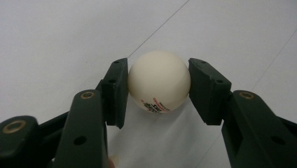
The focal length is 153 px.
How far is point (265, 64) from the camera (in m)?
0.128
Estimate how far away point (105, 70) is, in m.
0.121
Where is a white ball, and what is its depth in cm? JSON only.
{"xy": [159, 81], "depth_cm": 8.2}
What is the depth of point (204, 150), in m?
0.107
